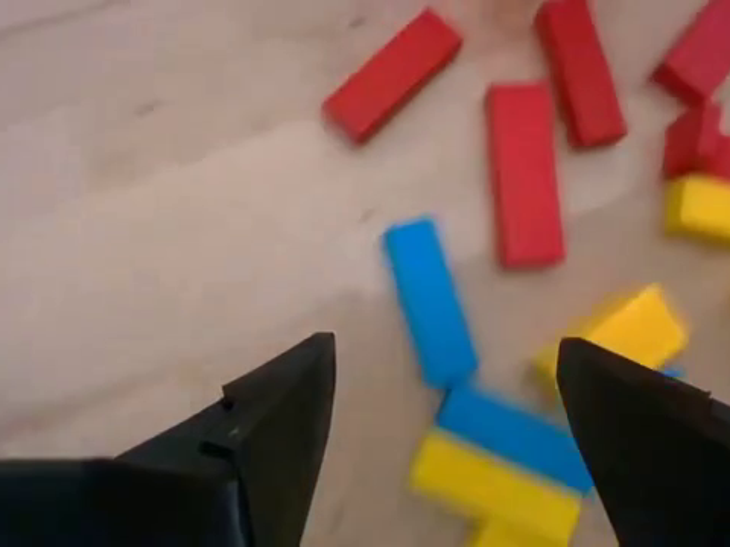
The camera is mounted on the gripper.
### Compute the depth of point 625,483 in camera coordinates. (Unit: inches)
3in

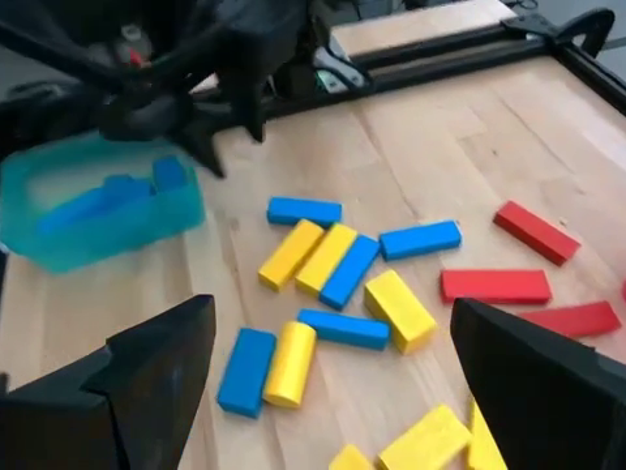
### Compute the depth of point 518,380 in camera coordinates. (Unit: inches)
3in

